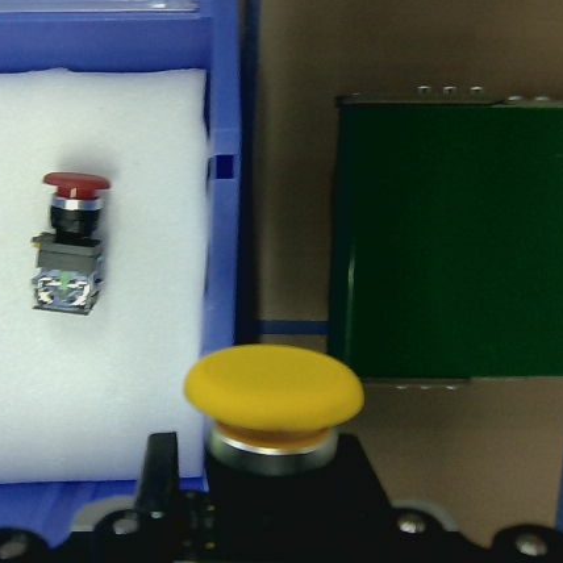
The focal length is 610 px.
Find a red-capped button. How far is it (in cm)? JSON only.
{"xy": [71, 184], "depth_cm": 33.6}
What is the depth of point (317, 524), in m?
0.125
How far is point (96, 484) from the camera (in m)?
0.395
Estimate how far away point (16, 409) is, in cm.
38.8
